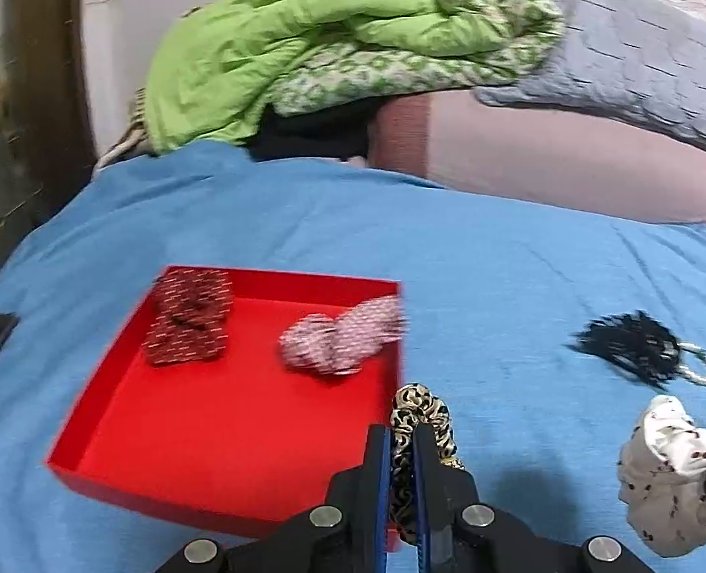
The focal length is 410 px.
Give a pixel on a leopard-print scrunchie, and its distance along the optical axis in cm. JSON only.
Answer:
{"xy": [419, 417], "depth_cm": 12.0}

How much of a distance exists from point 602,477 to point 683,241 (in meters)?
0.59

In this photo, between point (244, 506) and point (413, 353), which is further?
point (413, 353)

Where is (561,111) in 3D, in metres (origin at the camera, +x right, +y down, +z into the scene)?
(0.371, -0.337, 0.632)

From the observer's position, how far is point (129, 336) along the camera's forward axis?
12.22 inches

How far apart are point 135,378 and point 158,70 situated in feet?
2.38

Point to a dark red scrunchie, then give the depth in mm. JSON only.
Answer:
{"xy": [187, 318], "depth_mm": 327}

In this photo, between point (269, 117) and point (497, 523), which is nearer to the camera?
point (497, 523)

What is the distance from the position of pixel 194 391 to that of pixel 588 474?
0.31 meters

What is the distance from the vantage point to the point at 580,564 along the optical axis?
0.177 ft

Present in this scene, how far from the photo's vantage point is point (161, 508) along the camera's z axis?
0.20 m

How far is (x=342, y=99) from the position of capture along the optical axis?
688mm

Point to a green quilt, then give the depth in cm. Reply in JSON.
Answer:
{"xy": [338, 43], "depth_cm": 69.3}

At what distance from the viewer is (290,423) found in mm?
276

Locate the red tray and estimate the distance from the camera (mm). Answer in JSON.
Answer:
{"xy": [220, 439], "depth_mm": 260}

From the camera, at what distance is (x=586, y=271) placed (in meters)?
0.46

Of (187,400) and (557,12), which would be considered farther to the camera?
(557,12)

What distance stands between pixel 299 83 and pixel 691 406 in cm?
77.5

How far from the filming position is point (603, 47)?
0.57 metres

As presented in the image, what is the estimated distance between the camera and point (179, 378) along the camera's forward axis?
0.996ft

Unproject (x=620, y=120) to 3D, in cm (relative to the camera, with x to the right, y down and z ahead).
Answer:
(50.5, -34.6, 62.1)
